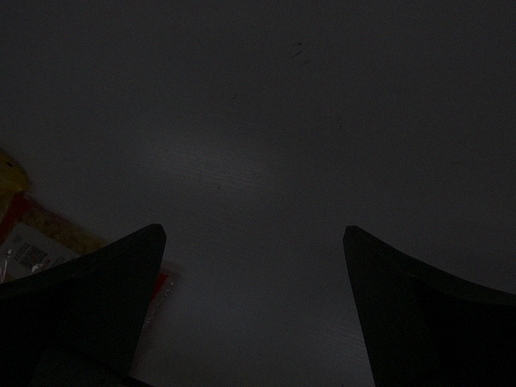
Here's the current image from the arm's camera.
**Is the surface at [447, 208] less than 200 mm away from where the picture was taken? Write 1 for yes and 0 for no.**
0

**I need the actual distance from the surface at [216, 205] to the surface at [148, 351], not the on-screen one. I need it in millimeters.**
188

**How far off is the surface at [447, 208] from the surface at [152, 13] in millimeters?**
396

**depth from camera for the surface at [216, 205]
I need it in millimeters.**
351

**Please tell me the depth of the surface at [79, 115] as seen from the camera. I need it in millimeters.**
390

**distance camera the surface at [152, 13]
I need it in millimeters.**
376

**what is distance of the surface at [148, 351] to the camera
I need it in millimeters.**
361

